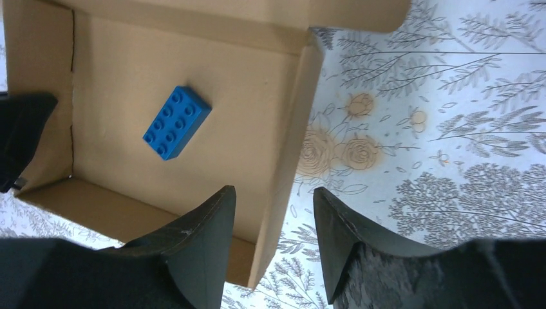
<question>Ignoring the half of the frame that the small blue brick at (185, 112) is in, which half remains to look at, left or right?</question>
<answer>Right.</answer>
<question>To slide the box at (101, 51) toward the centre of the photo, which side of it should you push on, left or right?</question>
<answer>Left.</answer>
<question>If the small blue brick at (185, 112) were slid straight up to the top edge of the photo, would it still be in the left half?</question>
<answer>Yes.</answer>
